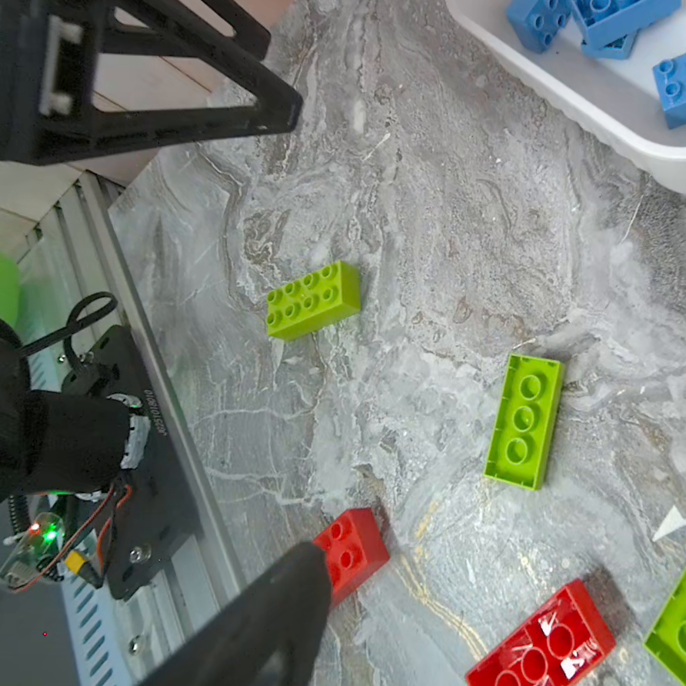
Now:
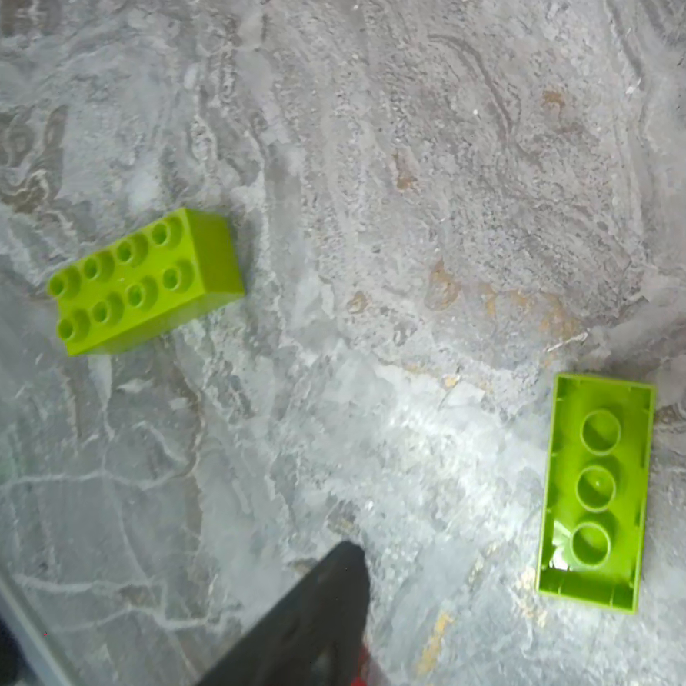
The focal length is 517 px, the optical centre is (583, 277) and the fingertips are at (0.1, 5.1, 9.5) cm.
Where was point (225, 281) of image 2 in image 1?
[353, 300]
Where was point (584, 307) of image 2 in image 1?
[536, 324]
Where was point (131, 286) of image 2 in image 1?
[306, 298]
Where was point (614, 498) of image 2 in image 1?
[533, 426]
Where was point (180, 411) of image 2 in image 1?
[314, 375]
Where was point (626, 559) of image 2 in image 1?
[536, 462]
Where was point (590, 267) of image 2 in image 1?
[541, 302]
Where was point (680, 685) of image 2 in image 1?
[561, 552]
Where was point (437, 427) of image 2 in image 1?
[448, 389]
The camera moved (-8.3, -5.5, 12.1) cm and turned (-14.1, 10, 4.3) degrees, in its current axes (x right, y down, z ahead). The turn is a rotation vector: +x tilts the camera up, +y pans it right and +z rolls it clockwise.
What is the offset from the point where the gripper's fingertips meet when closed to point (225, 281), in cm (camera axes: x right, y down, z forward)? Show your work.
Match in image 1: (353, 300)
Lens distortion: small
With the camera's turn undone = (353, 300) rotated by (14.1, -10, -4.3) degrees = (227, 190)
Shift in y = 190 − 281 = -91 px
Pixels from centre = 190 − 277 = -87 px
Depth = (focal length × move down − pixels from centre × move ahead) ÷ shift = (517 × (-5.5) − (-87) × 12.1) ÷ (-91) = (-2843.5 − (-1052.7)) ÷ (-91) = -1790.8 ÷ (-91) = 19.7 cm
Right of the camera = (x − centre x) × depth ÷ focal length = (225 − 583) × 19.7 ÷ 517 = -13.6 cm
Down from the camera = (y − centre y) × depth ÷ focal length = (281 − 277) × 19.7 ÷ 517 = 0.2 cm
Offset = (right, down, depth) − fingertips = (-13.6, 0.2, 19.7) − (0.1, 5.1, 9.5) = (-13.7, -4.9, 10.2) cm
Between the fingers? no
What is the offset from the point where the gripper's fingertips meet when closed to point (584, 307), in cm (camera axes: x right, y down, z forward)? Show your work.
Match in image 1: (536, 324)
Lens distortion: small
With the camera's turn undone = (536, 324) rotated by (14.1, -10, -4.3) degrees = (440, 202)
Shift in x = 440 − 584 = -144 px
Pixels from centre = 440 − 583 = -143 px
Depth = (focal length × move right − pixels from centre × move ahead) ÷ shift = (517 × (-8.3) − (-143) × 12.1) ÷ (-144) = (-4291.1 − (-1730.3)) ÷ (-144) = -2560.8 ÷ (-144) = 17.8 cm
Right of the camera = (x − centre x) × depth ÷ focal length = (584 − 583) × 17.8 ÷ 517 = 0.0 cm
Down from the camera = (y − centre y) × depth ÷ focal length = (307 − 277) × 17.8 ÷ 517 = 1.0 cm
Offset = (right, down, depth) − fingertips = (0.0, 1.0, 17.8) − (0.1, 5.1, 9.5) = (-0.1, -4.1, 8.3) cm
Between the fingers? no
